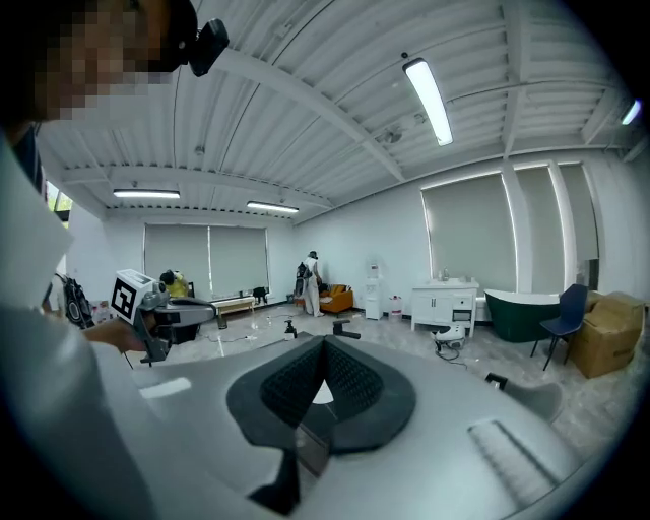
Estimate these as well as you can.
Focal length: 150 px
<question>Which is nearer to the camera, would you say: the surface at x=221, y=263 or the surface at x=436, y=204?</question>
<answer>That would be the surface at x=436, y=204.</answer>
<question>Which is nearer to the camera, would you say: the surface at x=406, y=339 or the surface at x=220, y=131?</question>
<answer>That would be the surface at x=220, y=131.</answer>
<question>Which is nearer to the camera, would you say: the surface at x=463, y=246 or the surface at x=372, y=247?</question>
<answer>That would be the surface at x=463, y=246.</answer>
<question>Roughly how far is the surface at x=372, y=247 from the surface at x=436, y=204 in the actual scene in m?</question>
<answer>About 1.60 m.</answer>
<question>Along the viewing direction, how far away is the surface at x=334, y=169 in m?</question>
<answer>Depth: 2.51 m.</answer>
